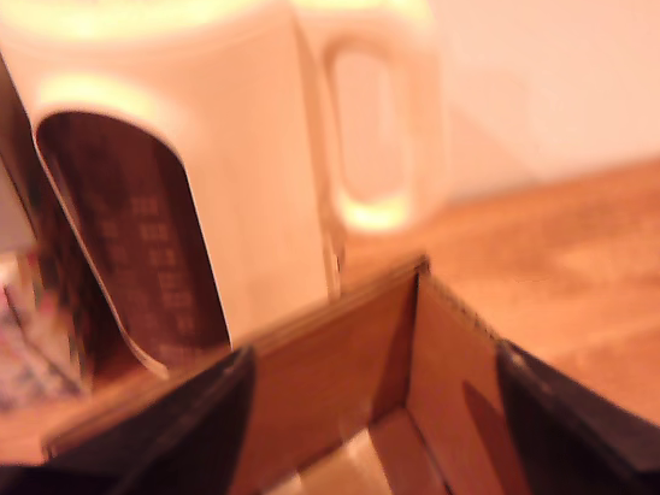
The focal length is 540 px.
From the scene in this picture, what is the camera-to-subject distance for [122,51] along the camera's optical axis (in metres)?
0.207

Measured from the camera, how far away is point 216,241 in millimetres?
266

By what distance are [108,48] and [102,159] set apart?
0.051 meters

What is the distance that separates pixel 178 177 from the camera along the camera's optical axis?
0.241 metres

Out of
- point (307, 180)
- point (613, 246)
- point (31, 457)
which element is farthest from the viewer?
point (613, 246)

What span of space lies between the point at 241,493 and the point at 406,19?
0.237 metres

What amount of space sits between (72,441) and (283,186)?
144 millimetres

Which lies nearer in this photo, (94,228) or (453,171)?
(94,228)

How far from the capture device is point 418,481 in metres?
0.294

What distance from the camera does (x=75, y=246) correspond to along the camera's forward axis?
1.260ft

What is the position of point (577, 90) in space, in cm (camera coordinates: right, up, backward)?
(21.6, 13.7, -46.5)

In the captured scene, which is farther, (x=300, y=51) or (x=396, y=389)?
(x=396, y=389)

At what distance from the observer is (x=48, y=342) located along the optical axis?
0.342 m

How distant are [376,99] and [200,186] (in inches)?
8.40

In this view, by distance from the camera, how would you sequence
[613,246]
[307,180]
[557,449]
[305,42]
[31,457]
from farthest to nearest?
[613,246], [31,457], [307,180], [305,42], [557,449]

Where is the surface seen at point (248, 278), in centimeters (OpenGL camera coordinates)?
(-4.3, -1.7, -29.1)

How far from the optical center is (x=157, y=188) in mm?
245

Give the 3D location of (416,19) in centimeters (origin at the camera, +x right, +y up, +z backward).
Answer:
(3.6, 9.6, -22.7)

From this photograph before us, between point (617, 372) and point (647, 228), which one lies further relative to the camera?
point (647, 228)

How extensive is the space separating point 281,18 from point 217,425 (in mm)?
172

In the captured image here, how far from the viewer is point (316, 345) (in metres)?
0.220

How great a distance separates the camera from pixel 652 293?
0.423 m

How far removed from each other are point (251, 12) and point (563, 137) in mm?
380
